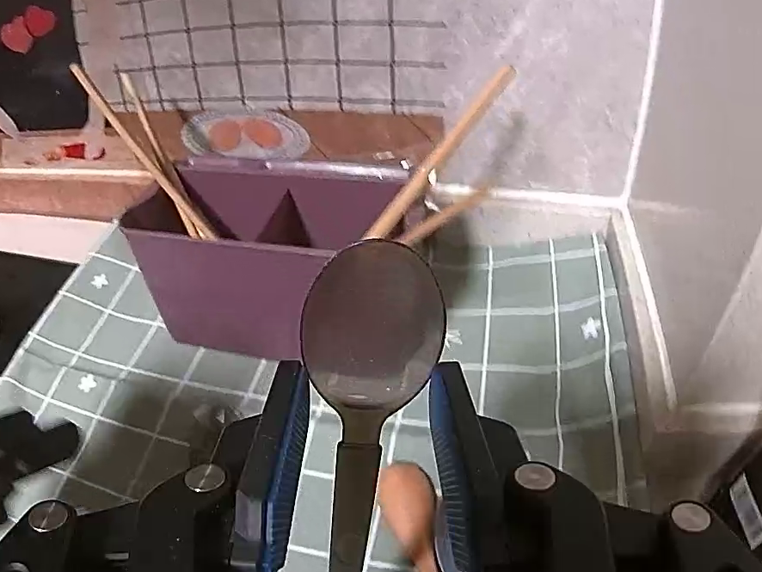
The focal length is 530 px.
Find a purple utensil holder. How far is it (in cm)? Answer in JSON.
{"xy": [236, 291], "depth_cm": 31.8}
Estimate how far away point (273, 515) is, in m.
0.07
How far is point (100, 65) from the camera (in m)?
0.41
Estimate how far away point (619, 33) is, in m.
0.32
